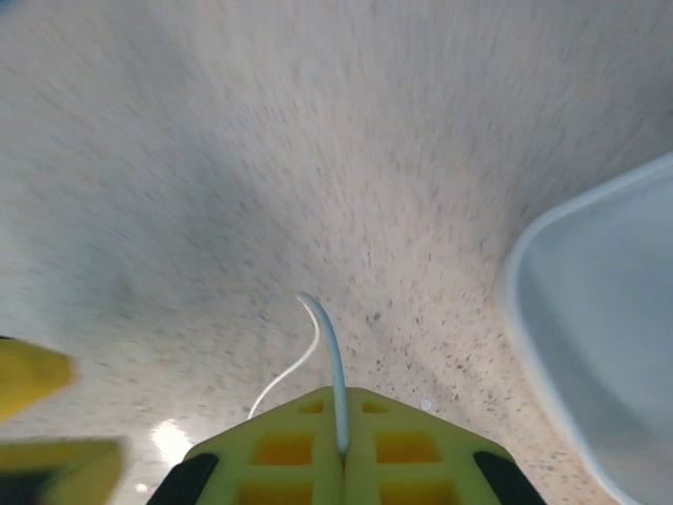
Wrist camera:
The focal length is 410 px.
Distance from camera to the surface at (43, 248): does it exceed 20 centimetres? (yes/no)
yes
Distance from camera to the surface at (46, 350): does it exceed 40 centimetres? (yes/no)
no
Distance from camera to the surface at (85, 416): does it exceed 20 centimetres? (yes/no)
yes
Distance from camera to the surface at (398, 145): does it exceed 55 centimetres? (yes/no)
no
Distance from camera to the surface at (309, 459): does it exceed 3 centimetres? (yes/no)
yes
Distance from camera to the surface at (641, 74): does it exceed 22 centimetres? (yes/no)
yes
